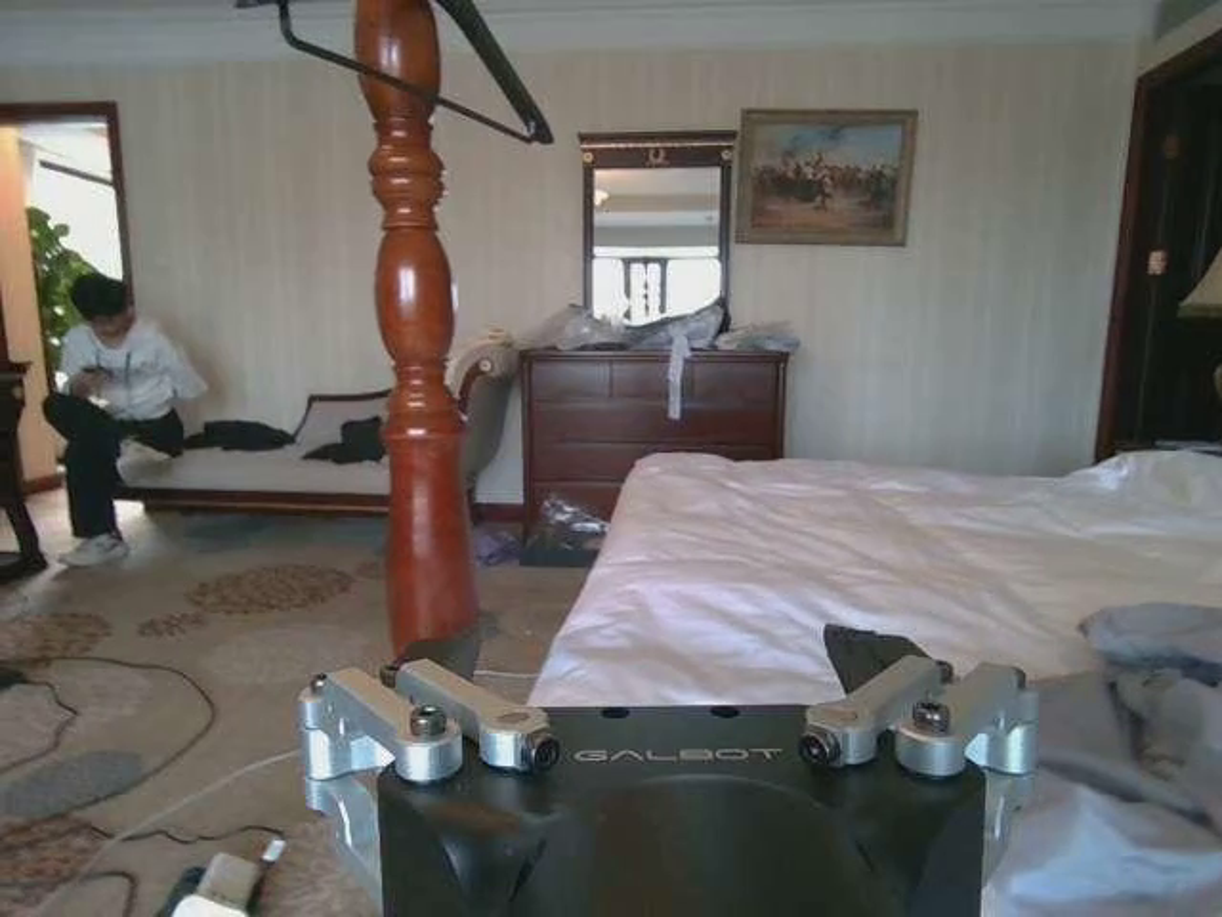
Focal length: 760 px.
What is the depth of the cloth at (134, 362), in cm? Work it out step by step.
Physical size ~ 38.5 cm
Edge pixels: (97, 398), (165, 334)
Size in the image = sqrt((165 - 97)**2 + (398 - 334)**2) = 93 px
Distance = focal length * physical size / size in the image = 760 * 38.5 / 93 = 314.6 cm
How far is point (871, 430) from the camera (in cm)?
376.6
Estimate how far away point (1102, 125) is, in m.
3.459
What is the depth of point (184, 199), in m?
3.854
